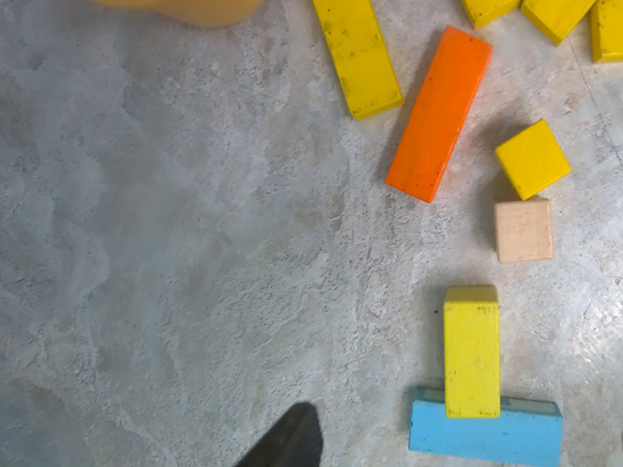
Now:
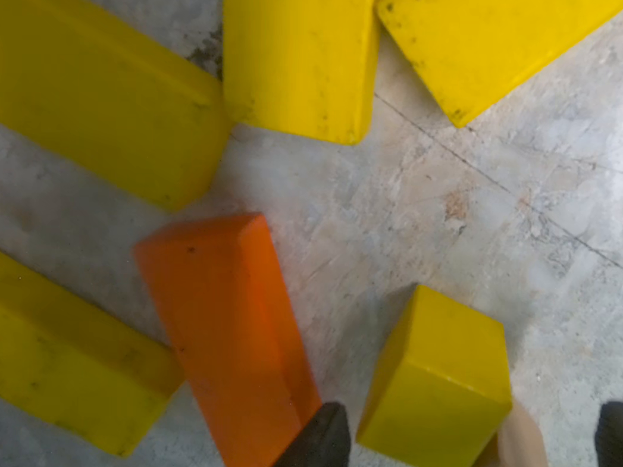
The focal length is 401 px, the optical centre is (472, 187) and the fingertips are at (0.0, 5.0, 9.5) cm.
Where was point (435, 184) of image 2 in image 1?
[568, 85]
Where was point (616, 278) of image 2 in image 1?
[622, 178]
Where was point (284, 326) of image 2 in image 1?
[466, 105]
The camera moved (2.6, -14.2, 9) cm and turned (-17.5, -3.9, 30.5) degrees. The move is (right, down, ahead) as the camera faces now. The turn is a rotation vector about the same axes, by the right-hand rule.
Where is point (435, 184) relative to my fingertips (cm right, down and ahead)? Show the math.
In image 1: (568, 85)
Lens distortion: small
Corrected for the turn = (568, 85) rotated by (17.5, 3.9, -30.5) degrees = (501, -110)
Parallax in y = -110 - 184 = -294 px
Pixels from centre = -110 - 187 = -297 px
Depth = (focal length · move down - pixels from centre · move ahead) / parallax = (401 · (-14.2) - (-297) · 9) / (-294) = (-5694.2 - (-2673)) / (-294) = -3021.2 / (-294) = 10.3 cm
Right of the camera = (x - centre x) · depth / focal length = (435 - 472) · 10.3 / 401 = -1.0 cm
Down from the camera = (y - centre y) · depth / focal length = (184 - 187) · 10.3 / 401 = -0.1 cm
Offset = (right, down, depth) - fingertips = (-1.0, -0.1, 10.3) - (0.0, 5.0, 9.5) = (-1.0, -5.1, 0.8) cm
If I closed now, would that point be between the fingertips? no
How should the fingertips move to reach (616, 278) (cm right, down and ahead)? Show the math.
In image 1: (622, 178)
Lens distortion: small
Corrected for the turn = (622, 178) rotated by (17.5, 3.9, -30.5) degrees = (605, -40)
Parallax in y = -40 - 278 = -318 px
Pixels from centre = -40 - 187 = -227 px
Depth = (focal length · move down - pixels from centre · move ahead) / parallax = (401 · (-14.2) - (-227) · 9) / (-318) = (-5694.2 - (-2043)) / (-318) = -3651.2 / (-318) = 11.5 cm
Right of the camera ≈ 4.1 cm
Down from the camera ≈ 2.4 cm
Offset = (right, down, depth) - fingertips = (4.1, 2.4, 11.5) - (0.0, 5.0, 9.5) = (4.1, -2.6, 2.0) cm
If I closed now, would that point be between the fingertips? no
